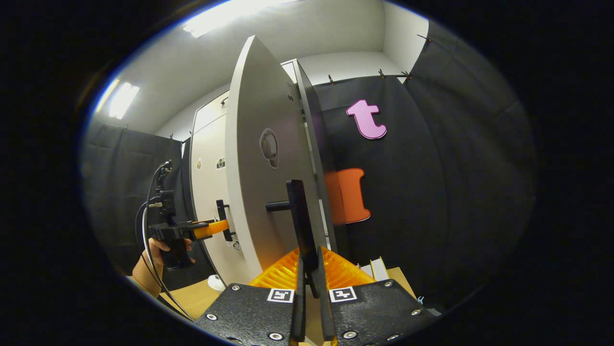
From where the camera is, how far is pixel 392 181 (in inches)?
30.15

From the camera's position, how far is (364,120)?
2.745 ft

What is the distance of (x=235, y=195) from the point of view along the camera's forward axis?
11.4 centimetres

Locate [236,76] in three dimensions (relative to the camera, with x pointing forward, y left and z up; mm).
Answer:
(141, 92, 147)

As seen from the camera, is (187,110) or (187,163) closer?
(187,163)

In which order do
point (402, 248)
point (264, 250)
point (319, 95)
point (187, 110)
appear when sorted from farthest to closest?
1. point (187, 110)
2. point (319, 95)
3. point (402, 248)
4. point (264, 250)

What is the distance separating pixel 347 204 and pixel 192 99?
3.095 m

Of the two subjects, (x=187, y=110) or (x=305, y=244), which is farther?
(x=187, y=110)

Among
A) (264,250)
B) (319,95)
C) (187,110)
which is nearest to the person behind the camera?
(264,250)

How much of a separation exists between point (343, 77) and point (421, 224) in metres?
1.357

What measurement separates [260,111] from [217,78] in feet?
8.673

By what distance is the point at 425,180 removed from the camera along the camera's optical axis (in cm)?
70.8

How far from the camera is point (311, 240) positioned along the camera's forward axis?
0.124 m

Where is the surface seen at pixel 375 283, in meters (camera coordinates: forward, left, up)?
(0.060, -0.038, -0.068)

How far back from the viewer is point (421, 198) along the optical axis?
2.311ft

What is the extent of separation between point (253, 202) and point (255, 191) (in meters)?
0.013

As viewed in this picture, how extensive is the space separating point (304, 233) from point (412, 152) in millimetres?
911

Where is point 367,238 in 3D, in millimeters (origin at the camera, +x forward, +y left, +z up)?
(756, -333, -391)

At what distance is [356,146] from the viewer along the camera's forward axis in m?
0.836

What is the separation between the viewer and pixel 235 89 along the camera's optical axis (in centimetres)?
13.5

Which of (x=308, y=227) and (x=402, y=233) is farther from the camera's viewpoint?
(x=402, y=233)

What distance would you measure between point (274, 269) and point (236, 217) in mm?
56

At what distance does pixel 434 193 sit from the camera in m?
0.680
